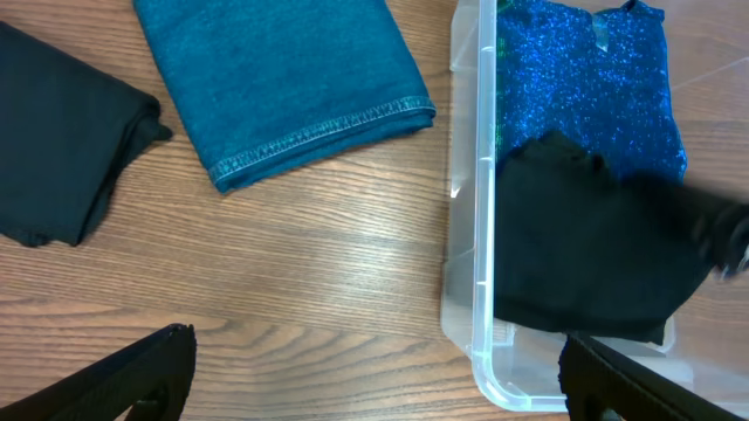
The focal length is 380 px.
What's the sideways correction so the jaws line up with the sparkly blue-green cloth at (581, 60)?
21.0 centimeters right
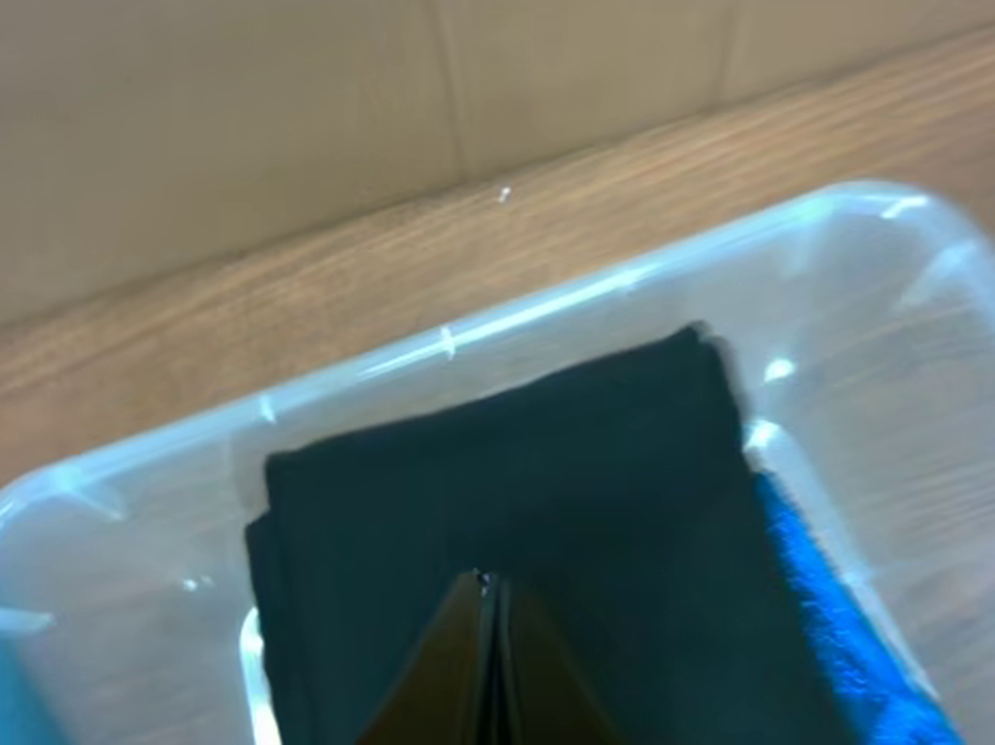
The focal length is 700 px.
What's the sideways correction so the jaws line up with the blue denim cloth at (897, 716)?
12.2 centimeters right
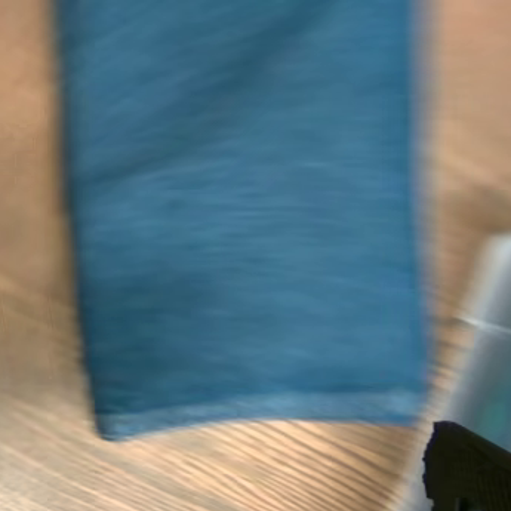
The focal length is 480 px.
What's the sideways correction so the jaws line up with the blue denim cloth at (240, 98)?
2.7 centimeters right
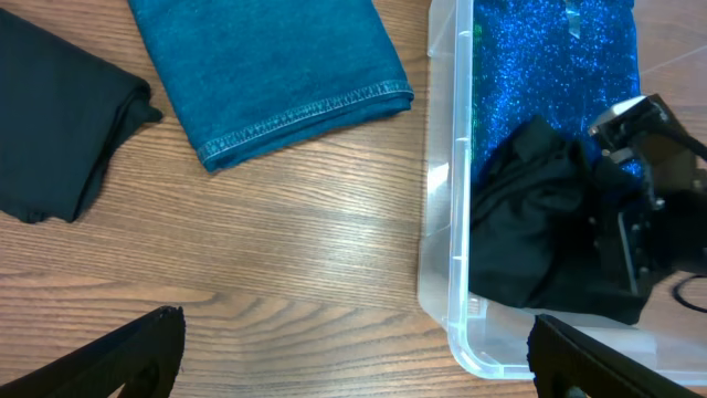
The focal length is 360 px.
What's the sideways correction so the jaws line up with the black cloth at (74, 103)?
23.9 centimeters left
